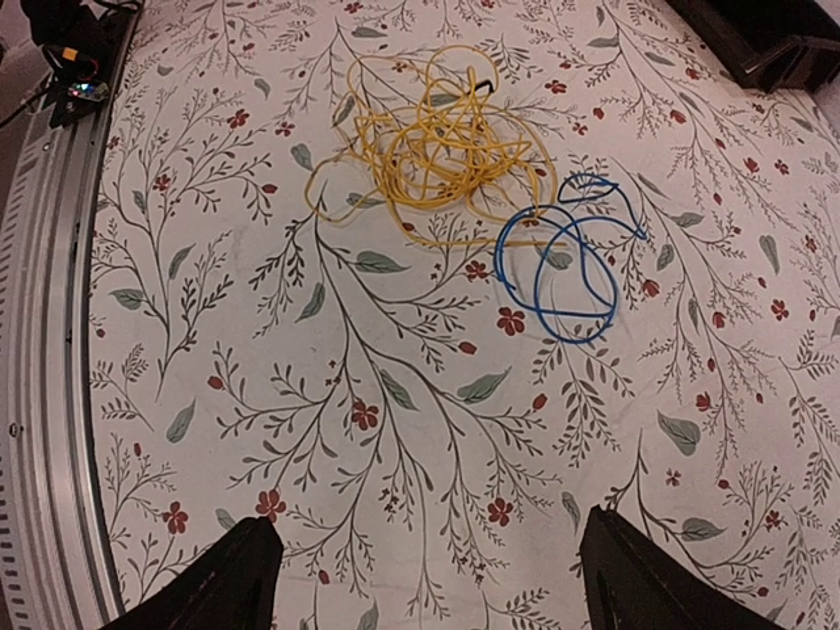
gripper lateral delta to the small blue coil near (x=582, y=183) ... 11 centimetres to the right
